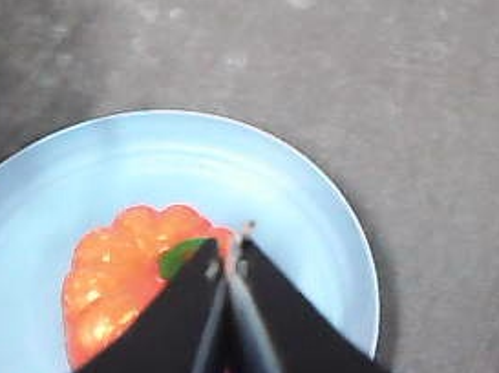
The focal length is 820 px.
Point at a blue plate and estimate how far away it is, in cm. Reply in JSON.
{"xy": [306, 213], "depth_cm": 38.2}
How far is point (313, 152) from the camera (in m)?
0.420
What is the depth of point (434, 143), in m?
0.417
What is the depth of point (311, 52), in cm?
46.6
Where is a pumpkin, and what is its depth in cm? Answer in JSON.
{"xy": [119, 277], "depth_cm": 31.1}
